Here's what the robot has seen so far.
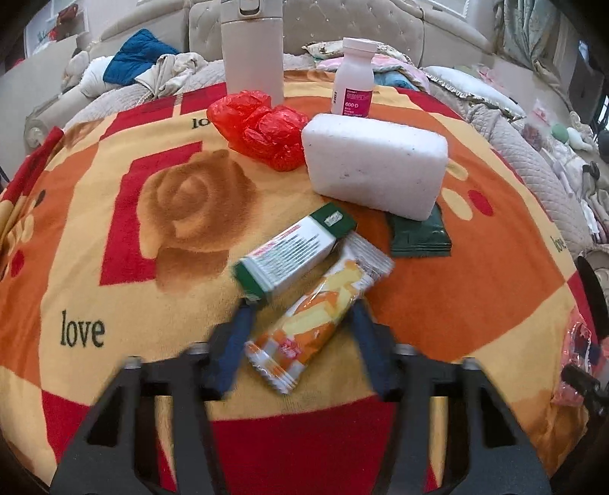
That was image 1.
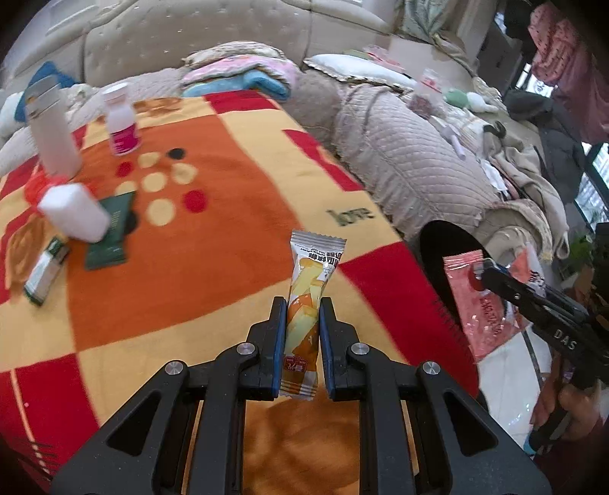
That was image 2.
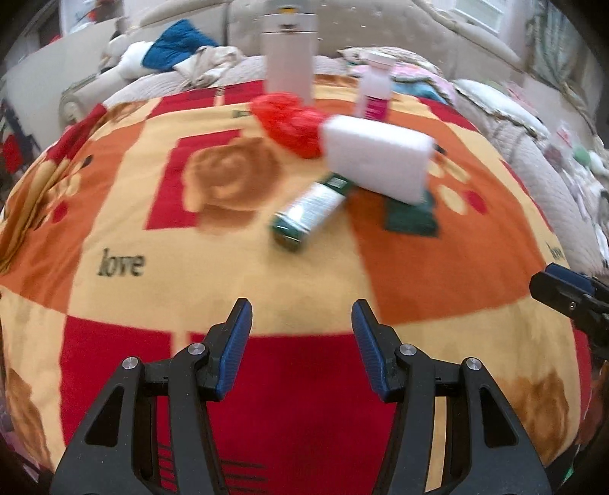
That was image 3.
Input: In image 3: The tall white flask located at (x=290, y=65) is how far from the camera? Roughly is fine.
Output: about 210 mm
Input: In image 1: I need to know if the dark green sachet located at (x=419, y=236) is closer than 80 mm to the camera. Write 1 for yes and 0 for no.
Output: 0
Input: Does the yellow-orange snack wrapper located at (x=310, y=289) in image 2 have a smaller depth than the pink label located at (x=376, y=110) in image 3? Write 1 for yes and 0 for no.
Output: 1
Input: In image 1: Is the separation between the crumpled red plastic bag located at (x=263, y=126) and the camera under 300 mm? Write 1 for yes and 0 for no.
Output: 1
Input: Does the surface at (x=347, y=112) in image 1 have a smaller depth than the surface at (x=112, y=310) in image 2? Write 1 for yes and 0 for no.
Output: 0
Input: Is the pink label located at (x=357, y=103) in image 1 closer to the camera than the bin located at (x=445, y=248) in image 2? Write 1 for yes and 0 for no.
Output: 1
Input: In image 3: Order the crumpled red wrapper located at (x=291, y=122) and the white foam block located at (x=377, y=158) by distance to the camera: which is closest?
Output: the white foam block
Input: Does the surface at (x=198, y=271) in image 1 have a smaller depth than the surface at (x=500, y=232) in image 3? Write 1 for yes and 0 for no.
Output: 1
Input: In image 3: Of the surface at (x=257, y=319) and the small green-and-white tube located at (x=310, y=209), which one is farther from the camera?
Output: the small green-and-white tube located at (x=310, y=209)
